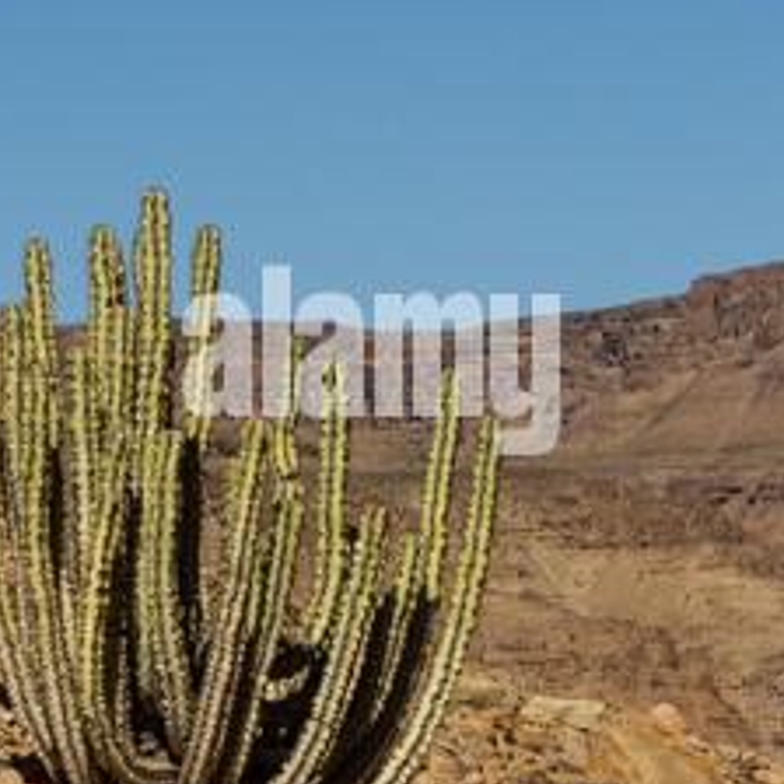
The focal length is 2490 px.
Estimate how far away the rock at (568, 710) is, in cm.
1045.3
